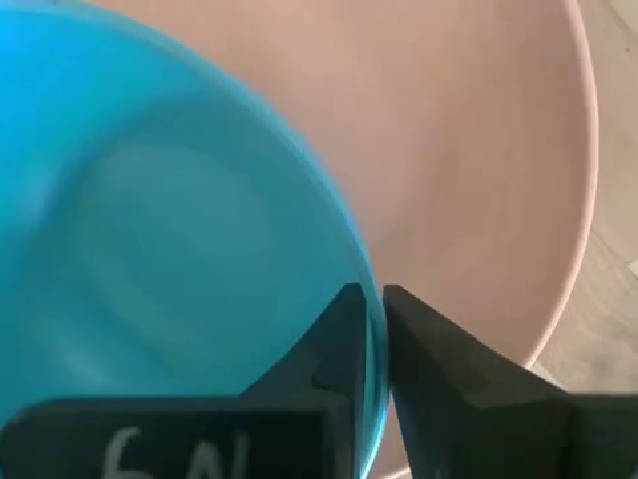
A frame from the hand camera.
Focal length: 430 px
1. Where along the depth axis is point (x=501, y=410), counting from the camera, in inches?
approx. 1.9 in
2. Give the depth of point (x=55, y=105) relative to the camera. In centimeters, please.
approx. 12.9 cm
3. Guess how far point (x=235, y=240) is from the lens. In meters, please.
approx. 0.145 m
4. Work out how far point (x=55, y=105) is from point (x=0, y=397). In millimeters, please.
approx. 97 mm
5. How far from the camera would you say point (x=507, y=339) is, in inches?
approx. 6.3 in
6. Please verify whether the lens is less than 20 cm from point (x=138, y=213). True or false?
true
